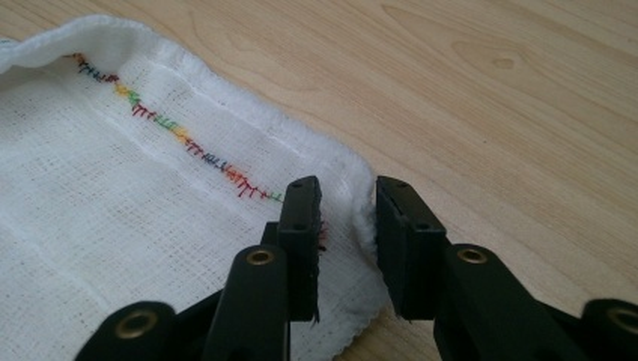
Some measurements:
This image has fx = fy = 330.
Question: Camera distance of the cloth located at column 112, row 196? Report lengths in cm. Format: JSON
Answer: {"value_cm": 9.3}

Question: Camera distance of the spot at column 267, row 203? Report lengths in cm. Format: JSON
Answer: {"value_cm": 9.5}

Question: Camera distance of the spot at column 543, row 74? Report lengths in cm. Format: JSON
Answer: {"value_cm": 14.3}

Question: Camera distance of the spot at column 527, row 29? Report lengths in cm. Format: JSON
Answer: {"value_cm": 15.5}

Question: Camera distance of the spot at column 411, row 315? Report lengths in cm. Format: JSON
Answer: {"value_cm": 7.2}

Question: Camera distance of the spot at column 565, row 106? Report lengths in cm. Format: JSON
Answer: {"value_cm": 13.6}

